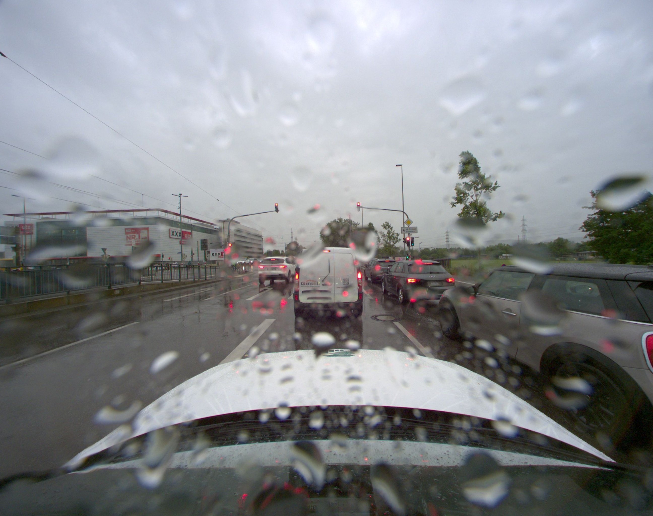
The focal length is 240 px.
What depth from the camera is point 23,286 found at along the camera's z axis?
665 cm

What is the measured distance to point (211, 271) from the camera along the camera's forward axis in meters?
17.2

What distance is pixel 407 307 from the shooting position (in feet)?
24.1

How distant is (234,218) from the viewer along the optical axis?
23160mm

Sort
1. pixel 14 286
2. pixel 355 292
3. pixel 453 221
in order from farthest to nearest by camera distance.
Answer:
pixel 453 221 > pixel 14 286 > pixel 355 292

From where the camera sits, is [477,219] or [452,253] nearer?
[477,219]

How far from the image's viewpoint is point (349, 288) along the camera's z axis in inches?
233

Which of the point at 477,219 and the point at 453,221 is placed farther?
the point at 453,221

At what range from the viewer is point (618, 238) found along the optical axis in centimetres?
3066

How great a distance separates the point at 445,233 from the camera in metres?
22.0

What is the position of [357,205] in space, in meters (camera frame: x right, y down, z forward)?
(2.46, -4.71, 22.91)

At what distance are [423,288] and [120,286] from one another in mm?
11544

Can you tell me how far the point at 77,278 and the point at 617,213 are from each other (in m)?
50.2

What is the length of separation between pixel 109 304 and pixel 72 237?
17.1 meters

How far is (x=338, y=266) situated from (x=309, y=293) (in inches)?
37.6

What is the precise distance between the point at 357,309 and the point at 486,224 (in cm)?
1530

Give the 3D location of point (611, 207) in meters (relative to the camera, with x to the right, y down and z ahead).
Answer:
(33.58, -5.77, 29.30)

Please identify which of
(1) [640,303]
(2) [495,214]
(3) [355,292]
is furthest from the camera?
(2) [495,214]

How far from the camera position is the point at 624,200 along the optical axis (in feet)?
98.0

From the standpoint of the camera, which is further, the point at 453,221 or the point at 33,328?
the point at 453,221

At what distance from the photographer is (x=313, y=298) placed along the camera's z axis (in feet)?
19.1

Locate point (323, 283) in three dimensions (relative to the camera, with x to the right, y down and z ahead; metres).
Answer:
(-0.19, 0.63, 5.87)

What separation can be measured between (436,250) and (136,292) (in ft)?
71.1
